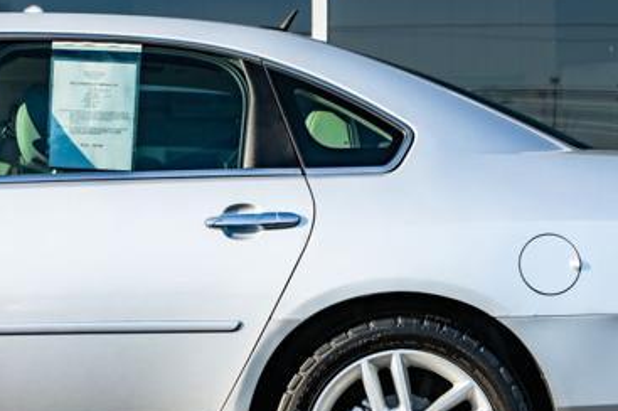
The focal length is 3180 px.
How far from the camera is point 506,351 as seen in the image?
8174 millimetres

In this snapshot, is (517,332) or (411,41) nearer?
(517,332)

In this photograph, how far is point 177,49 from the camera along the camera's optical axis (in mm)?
8590

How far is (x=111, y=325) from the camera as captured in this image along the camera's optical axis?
8041 millimetres

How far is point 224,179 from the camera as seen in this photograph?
822 centimetres

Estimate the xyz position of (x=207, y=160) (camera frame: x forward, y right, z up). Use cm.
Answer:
(841, -27, 12)

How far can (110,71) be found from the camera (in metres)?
8.62

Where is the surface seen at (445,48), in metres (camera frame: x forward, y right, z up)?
(12.55, 0.54, 0.62)

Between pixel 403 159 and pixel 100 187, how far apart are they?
2.60 ft

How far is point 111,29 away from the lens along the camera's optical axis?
8645mm

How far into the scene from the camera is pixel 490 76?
41.0ft

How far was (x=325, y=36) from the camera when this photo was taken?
12.7m

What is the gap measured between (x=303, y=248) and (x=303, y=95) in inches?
23.5

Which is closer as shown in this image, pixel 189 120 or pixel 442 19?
pixel 189 120

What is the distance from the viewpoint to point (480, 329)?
8.16 metres

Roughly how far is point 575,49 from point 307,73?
159 inches

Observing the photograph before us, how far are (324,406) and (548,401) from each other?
23.2 inches

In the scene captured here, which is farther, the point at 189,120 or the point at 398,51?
the point at 398,51

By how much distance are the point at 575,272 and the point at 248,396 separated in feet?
2.92

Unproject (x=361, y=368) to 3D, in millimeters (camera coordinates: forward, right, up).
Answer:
(8114, 133, -415)

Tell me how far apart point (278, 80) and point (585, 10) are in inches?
161
